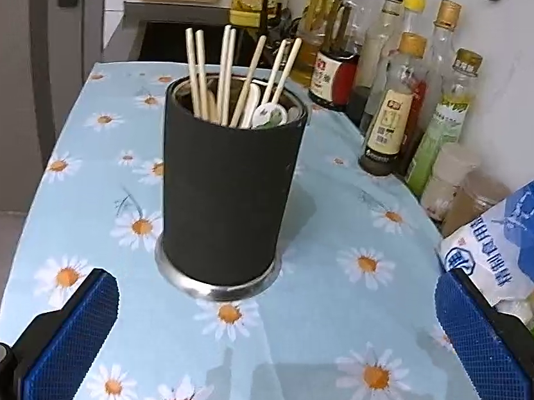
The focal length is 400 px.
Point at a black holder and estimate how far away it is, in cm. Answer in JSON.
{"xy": [226, 178], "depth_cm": 26.8}
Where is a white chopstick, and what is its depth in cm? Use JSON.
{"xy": [190, 48], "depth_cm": 30.7}
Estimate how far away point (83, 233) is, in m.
0.36
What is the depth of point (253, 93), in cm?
33.0
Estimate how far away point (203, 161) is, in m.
0.26
